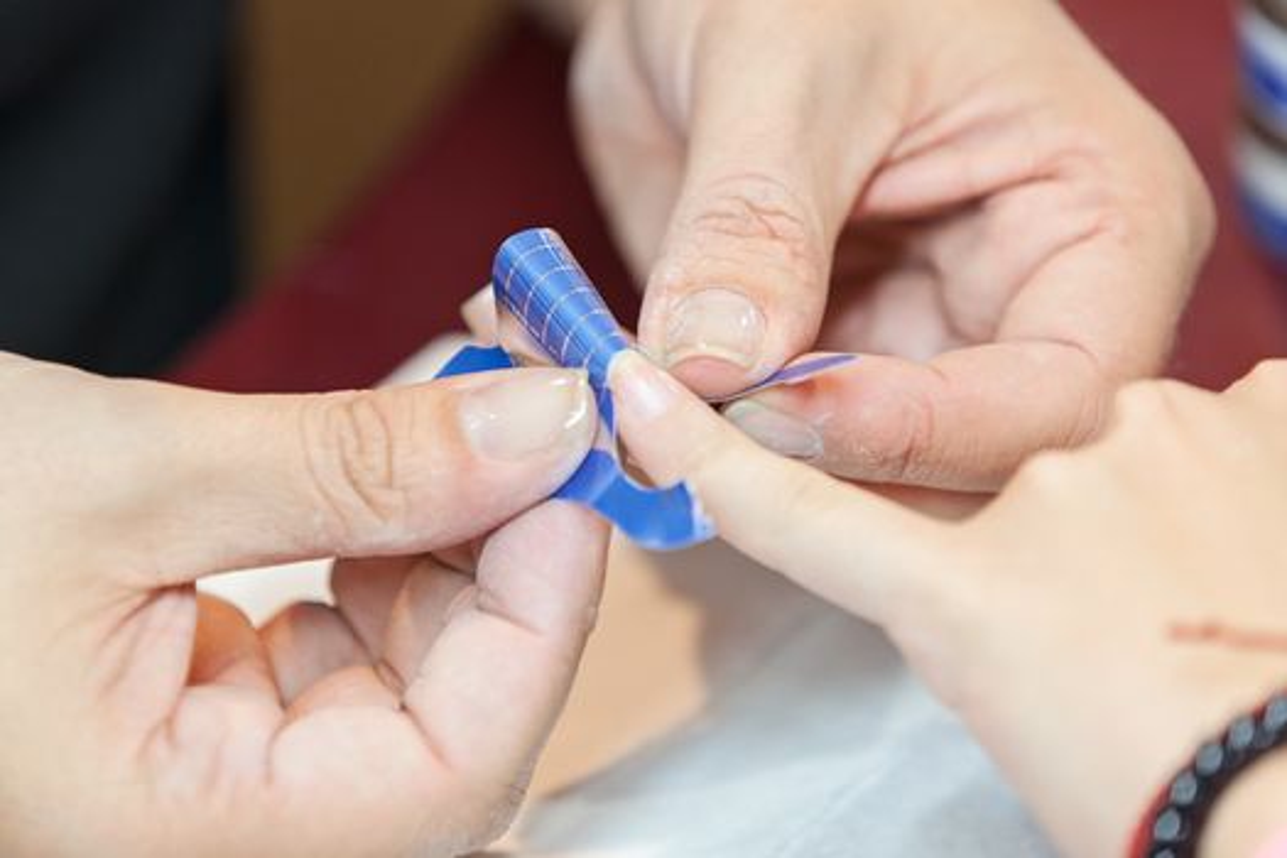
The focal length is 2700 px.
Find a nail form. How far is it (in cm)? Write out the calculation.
Location: (596, 346)
Edges: (503, 243), (699, 542)
Size in pixels = √((699 - 503)² + (542 - 243)²) = 358 px
True size ≈ 4.9 cm
Depth = focal length · true size / size in pixels = 2700 · 4.9 / 358 = 37.0 cm
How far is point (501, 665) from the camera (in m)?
0.36
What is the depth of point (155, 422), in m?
0.36
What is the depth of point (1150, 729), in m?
0.33
